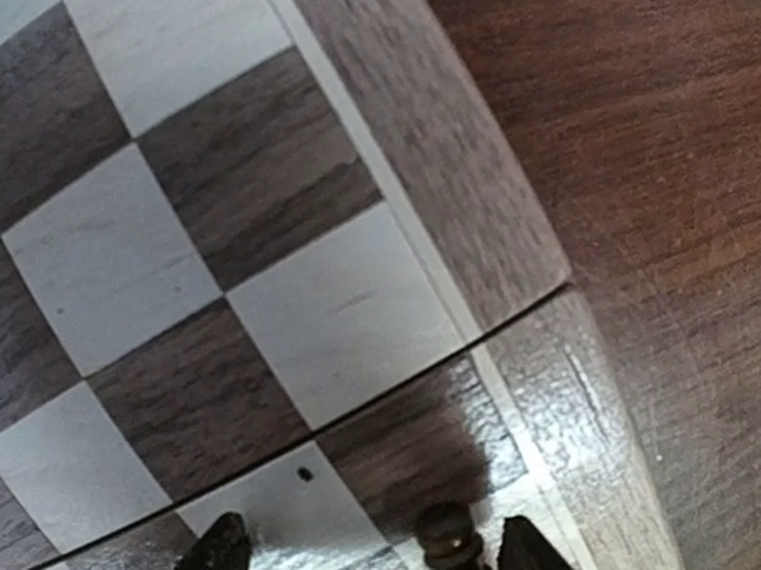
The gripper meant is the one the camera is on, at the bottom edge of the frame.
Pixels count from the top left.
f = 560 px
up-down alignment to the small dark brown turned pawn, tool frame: down by 0.002 metres
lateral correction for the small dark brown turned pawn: right by 0.014 metres
